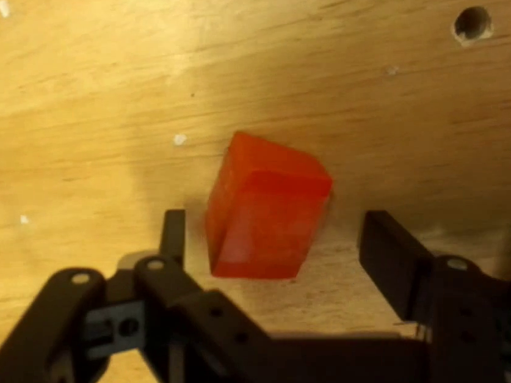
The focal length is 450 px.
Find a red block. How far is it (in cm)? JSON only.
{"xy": [273, 183], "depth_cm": 13.4}
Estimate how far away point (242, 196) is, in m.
0.13
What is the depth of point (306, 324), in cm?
18.9
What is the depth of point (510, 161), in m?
0.15
